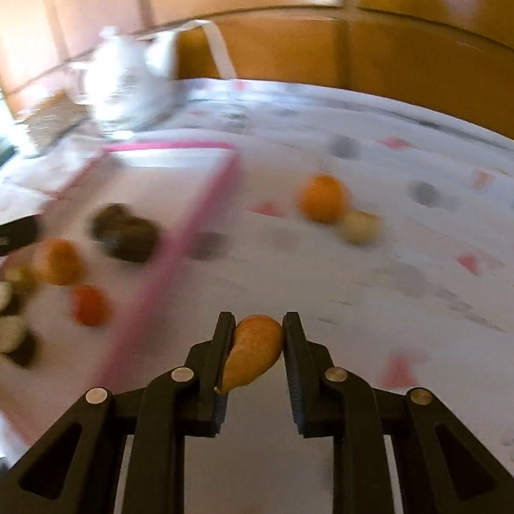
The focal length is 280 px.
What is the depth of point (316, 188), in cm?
21.3
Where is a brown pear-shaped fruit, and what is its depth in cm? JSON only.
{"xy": [253, 354], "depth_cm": 8.9}
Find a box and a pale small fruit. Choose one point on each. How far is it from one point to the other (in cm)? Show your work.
Box: pixel (181, 245), depth ~ 19.5 cm
Pale small fruit: pixel (359, 226), depth ~ 20.2 cm
Gap in the image plane ~ 13.0 cm
Depth gap = 20.2 - 19.5 = 0.7 cm
Straight-line distance = sqrt(gap in the image plane**2 + depth gap**2) = sqrt(13.0**2 + 0.7**2) = 13.0 cm
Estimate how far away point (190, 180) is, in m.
0.277
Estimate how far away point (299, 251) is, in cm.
21.0
